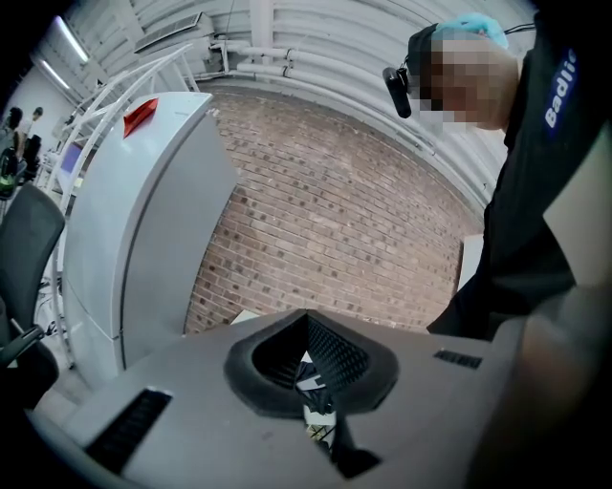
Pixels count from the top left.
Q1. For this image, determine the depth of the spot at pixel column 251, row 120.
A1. 94.5 centimetres.

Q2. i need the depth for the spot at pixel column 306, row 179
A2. 94.2 centimetres.

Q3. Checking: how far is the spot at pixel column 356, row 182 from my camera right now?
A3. 99.1 centimetres.

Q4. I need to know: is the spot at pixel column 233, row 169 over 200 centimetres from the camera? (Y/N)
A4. N.

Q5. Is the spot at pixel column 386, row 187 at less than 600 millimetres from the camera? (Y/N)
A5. N.

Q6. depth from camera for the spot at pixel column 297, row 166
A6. 94.5 centimetres.

